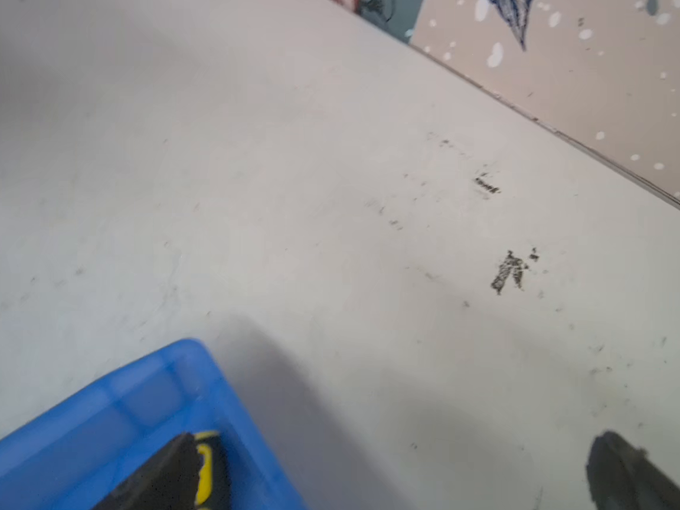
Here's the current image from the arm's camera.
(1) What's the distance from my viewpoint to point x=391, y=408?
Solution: The depth is 26.0 cm.
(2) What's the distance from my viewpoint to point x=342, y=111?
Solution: The depth is 39.4 cm.
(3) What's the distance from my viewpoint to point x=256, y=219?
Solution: The depth is 31.6 cm.
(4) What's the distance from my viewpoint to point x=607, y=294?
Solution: The depth is 33.3 cm.
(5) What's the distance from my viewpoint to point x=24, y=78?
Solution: The depth is 34.7 cm.
